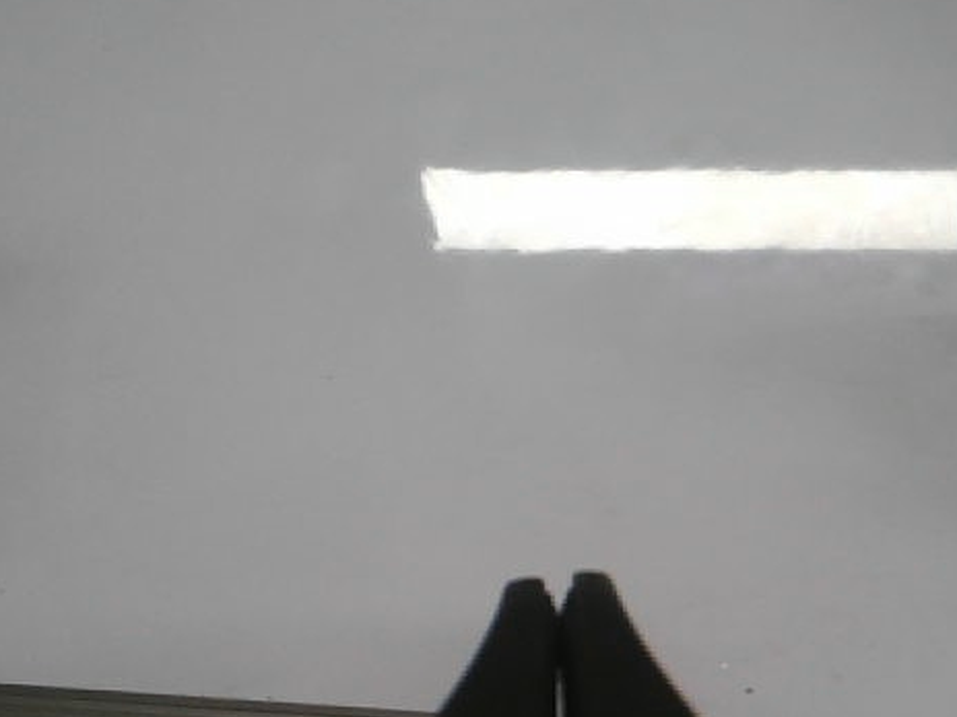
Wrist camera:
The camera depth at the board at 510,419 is 294 millimetres.
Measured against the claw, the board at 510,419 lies left.
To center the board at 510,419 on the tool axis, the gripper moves 12 millimetres left and 44 millimetres down.
